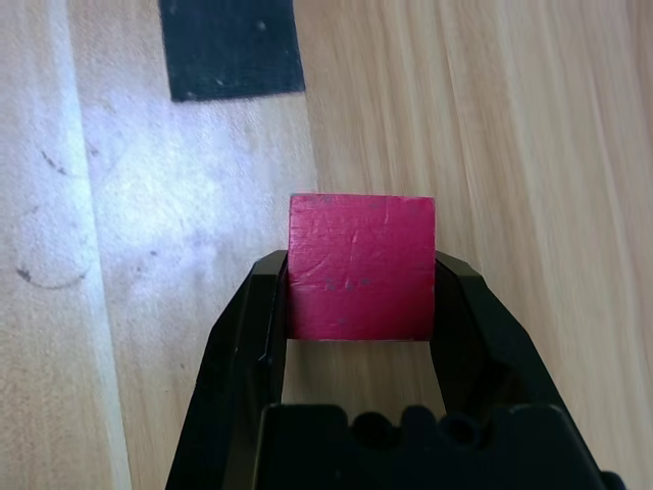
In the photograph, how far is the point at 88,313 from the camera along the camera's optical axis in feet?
0.47

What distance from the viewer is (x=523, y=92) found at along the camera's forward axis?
167 millimetres

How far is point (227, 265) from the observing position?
0.15 metres

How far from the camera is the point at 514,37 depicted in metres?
0.17

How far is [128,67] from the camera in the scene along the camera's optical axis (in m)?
0.15

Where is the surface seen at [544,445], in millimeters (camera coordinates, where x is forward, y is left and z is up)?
(56, -31, -28)

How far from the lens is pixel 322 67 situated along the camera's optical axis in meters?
0.16

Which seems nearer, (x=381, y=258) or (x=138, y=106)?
(x=381, y=258)

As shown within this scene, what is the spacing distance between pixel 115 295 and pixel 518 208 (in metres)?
0.16

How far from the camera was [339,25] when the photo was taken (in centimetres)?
16.2

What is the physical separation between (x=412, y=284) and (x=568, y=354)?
89mm

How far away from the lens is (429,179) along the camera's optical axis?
0.524 ft

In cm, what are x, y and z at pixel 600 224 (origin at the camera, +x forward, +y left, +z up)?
(16.4, -11.4, 0.8)

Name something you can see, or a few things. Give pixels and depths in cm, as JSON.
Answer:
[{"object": "red block", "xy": [361, 265], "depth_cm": 11.4}]

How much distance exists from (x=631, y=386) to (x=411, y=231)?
4.77 inches

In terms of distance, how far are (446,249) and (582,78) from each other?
0.10 meters

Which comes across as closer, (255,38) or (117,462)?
(117,462)

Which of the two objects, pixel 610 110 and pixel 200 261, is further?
pixel 610 110
